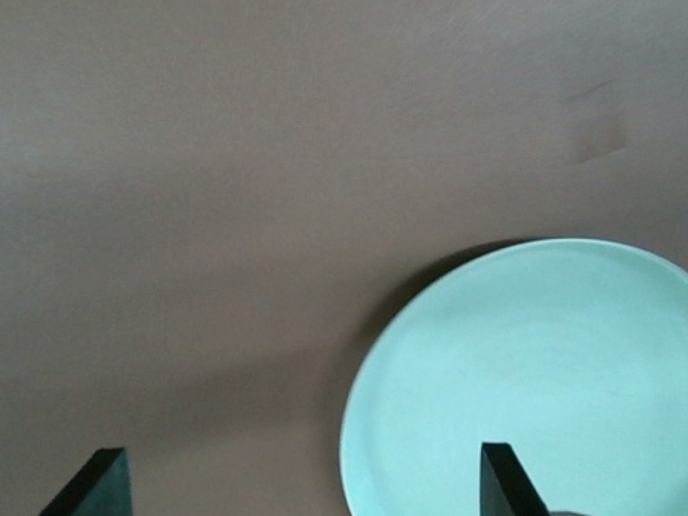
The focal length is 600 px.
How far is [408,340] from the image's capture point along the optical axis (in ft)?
0.856

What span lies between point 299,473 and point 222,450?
36 mm

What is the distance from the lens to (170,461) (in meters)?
0.267

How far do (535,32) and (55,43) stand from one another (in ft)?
0.618

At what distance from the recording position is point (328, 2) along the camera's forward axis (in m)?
0.227

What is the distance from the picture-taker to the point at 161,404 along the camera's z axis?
0.260 m

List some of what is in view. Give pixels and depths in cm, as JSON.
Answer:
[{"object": "green plate", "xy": [572, 388], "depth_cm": 27.4}]

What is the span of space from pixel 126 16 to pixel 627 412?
0.911 feet

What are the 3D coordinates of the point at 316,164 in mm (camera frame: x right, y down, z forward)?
(-11, -38, 241)

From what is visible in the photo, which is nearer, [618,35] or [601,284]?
[618,35]

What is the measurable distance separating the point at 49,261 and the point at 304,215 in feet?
0.346

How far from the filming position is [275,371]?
0.261 meters

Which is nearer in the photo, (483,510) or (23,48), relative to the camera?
(483,510)

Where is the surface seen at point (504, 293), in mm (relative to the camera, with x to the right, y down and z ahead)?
(70, 15, 260)

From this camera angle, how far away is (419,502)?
28.1 cm

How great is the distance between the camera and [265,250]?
248mm

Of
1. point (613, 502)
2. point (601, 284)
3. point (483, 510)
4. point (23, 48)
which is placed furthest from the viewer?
point (613, 502)

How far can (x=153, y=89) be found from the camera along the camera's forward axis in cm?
22.9
